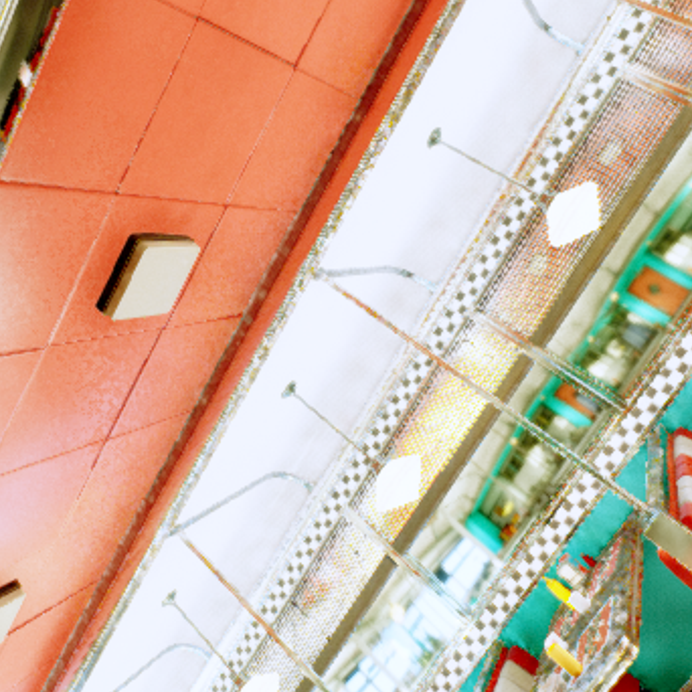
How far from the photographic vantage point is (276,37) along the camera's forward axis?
2.33 meters

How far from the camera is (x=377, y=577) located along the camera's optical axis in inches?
223

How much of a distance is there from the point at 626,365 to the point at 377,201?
2.15 meters

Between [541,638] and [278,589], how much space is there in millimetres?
2191

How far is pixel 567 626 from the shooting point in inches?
176

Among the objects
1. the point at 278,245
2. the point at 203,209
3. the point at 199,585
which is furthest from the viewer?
the point at 199,585

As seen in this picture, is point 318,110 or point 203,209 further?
point 318,110

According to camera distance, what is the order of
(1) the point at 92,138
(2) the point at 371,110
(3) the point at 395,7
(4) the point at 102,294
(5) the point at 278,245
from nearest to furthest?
(1) the point at 92,138
(4) the point at 102,294
(3) the point at 395,7
(2) the point at 371,110
(5) the point at 278,245

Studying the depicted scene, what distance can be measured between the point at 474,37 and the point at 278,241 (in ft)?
5.39

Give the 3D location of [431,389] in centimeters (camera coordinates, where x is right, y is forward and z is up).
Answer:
(65, 524, -29)

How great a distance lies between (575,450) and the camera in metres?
4.92

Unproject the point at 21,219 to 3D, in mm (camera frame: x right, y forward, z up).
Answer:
(-1012, 1914, 397)

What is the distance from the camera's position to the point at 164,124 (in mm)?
2147

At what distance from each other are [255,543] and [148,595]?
1.23m

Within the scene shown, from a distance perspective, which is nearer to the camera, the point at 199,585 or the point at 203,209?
the point at 203,209

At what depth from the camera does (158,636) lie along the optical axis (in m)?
5.80

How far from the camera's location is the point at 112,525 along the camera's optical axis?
3953mm

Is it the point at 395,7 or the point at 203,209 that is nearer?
the point at 203,209

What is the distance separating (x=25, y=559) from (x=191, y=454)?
0.96 meters

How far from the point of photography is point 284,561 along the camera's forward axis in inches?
233

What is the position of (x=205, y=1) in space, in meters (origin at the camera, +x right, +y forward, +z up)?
(-0.46, 1.93, 1.13)

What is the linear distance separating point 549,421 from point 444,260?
138 cm

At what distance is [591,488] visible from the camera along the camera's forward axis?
4.88 metres
